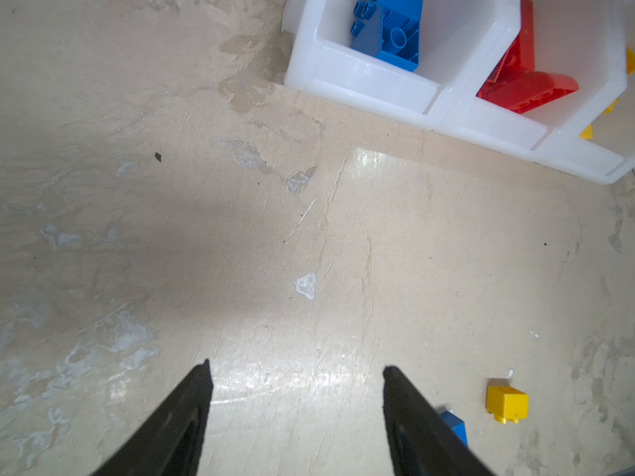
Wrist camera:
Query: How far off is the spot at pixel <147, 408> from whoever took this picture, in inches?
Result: 6 inches
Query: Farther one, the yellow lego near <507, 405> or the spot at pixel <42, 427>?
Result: The yellow lego near <507, 405>
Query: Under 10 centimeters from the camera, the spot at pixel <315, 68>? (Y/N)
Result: N
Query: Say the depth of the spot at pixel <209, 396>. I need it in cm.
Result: 10 centimeters
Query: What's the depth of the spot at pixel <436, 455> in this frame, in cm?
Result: 6 centimeters
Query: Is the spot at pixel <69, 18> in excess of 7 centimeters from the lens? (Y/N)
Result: Y
